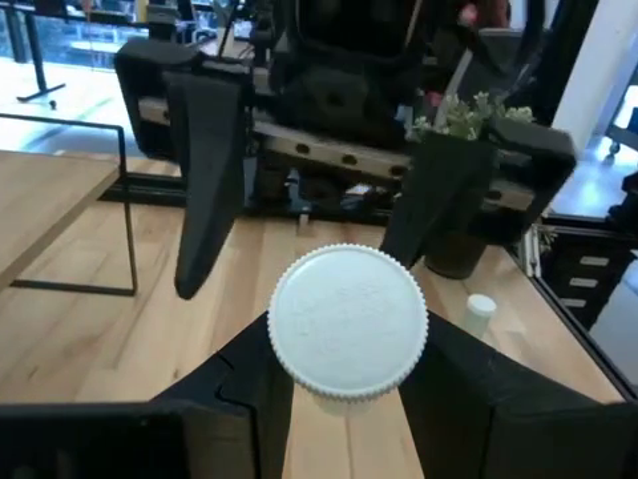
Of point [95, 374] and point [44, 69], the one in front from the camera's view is point [95, 374].
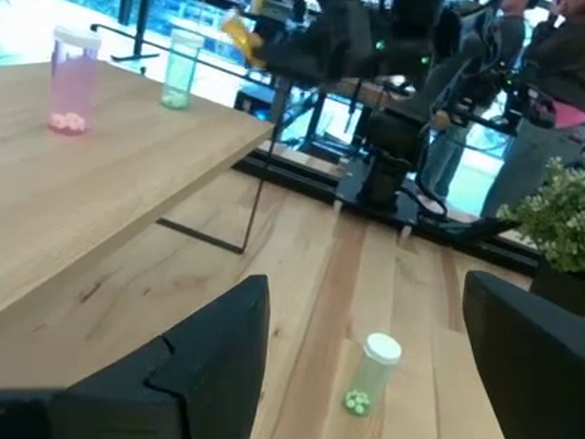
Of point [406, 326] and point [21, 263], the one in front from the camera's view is point [21, 263].
